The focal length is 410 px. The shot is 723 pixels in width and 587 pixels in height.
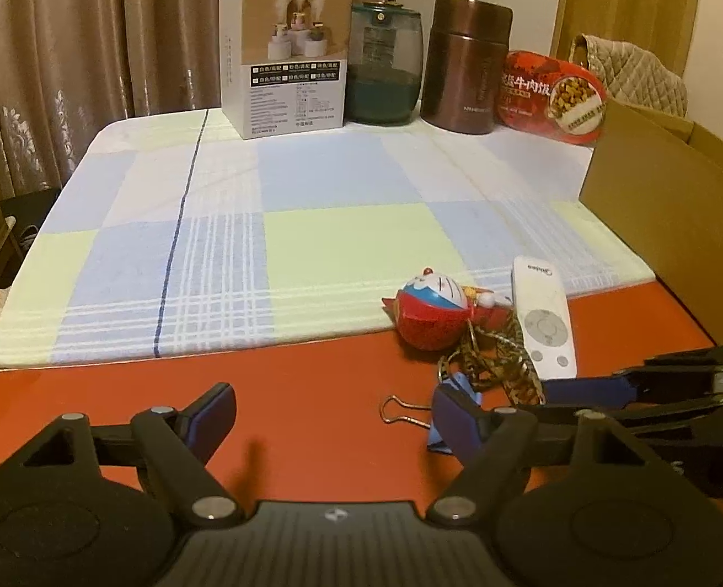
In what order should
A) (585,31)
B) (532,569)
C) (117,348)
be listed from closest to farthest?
1. (532,569)
2. (117,348)
3. (585,31)

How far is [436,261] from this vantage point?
0.309 metres

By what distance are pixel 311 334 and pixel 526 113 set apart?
0.528 m

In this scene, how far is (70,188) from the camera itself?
344mm

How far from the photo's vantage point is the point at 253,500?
0.166 meters

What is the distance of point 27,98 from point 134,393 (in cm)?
144.8

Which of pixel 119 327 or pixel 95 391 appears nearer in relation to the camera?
pixel 95 391

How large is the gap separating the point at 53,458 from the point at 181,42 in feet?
4.424

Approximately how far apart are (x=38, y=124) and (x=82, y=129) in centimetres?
18.4

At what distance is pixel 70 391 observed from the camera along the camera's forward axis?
19.1 cm

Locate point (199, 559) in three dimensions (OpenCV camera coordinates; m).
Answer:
(-0.022, 0.038, 0.046)

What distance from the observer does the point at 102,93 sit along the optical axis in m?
1.065

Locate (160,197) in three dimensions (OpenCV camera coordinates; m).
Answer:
(-0.186, -0.089, 0.342)

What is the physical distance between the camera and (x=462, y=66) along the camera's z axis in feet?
1.562

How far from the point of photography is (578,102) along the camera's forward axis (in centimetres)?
53.7

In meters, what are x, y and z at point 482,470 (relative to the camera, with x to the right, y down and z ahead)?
(0.024, 0.035, 0.073)

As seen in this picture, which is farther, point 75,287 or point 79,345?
point 75,287

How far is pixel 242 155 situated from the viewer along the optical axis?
16.43 inches

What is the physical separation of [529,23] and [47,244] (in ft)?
2.831

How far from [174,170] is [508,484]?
41.7cm

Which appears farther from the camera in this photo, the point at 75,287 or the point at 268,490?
the point at 75,287

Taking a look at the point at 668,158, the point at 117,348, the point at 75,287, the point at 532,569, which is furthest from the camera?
the point at 668,158

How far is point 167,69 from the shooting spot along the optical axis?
1060 millimetres
